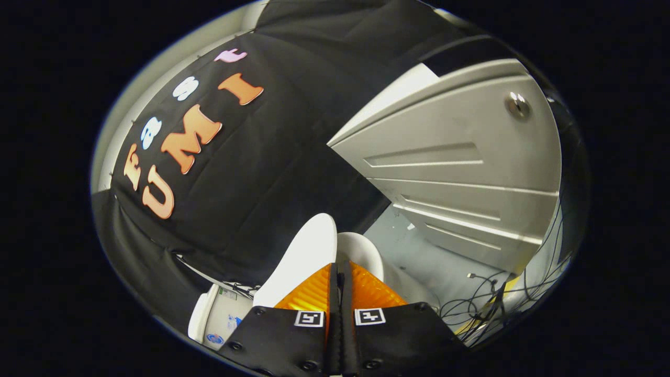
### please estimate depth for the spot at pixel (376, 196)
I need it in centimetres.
103.1

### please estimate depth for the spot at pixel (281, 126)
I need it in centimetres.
78.3

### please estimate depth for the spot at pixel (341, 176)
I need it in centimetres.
94.6

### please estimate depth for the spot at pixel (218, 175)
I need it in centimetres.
73.8

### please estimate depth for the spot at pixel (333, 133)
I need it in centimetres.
87.4

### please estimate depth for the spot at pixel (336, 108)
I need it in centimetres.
84.0

